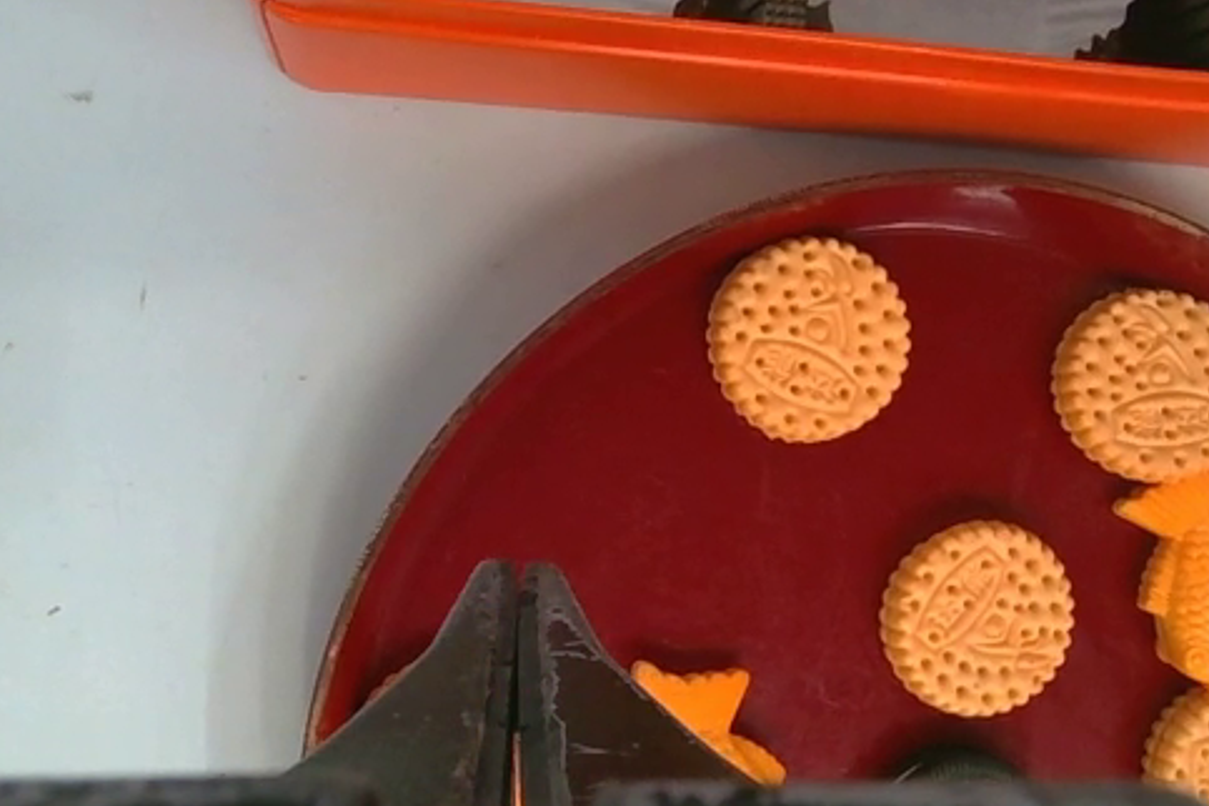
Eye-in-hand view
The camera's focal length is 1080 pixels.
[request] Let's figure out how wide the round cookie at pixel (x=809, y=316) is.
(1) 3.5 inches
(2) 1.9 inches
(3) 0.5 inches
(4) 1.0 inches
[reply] (2) 1.9 inches
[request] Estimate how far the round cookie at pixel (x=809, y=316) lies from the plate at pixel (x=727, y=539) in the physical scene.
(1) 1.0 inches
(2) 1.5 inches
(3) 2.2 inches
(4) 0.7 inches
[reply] (3) 2.2 inches
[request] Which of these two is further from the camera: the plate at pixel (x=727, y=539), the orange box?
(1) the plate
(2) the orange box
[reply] (1) the plate
